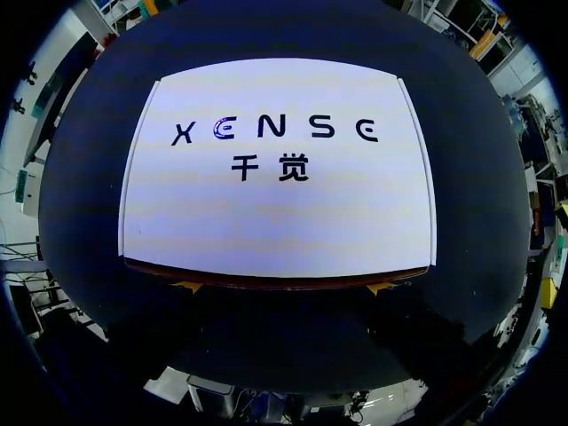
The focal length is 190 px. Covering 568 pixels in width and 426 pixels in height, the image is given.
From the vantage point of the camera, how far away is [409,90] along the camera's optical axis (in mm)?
138

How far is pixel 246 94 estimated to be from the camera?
0.443ft

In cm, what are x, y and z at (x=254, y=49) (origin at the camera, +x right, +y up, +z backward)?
(-3.4, 17.1, -14.6)

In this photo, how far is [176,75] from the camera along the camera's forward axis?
0.14 meters

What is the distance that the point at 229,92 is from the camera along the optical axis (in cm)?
13.6

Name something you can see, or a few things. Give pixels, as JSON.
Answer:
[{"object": "box", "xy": [280, 169]}]

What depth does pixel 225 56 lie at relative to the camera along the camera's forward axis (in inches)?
5.71

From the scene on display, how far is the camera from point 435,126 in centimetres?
13.2

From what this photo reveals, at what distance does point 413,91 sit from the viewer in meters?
0.14

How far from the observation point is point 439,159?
0.419 ft

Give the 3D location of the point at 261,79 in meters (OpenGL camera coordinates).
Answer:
(-0.022, 0.116, -0.139)
